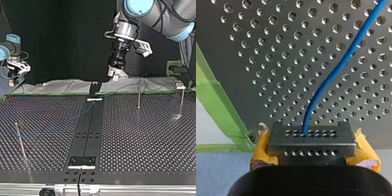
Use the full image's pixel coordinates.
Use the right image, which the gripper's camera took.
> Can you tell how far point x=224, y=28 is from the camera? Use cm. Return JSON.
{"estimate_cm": 26}
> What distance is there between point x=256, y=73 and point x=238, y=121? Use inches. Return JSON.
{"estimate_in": 4}
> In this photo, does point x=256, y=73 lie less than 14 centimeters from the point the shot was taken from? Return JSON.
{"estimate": false}
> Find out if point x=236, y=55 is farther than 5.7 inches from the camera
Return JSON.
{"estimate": true}
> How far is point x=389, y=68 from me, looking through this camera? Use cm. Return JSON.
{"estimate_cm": 26}
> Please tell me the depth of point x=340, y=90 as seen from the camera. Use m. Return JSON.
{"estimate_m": 0.29}
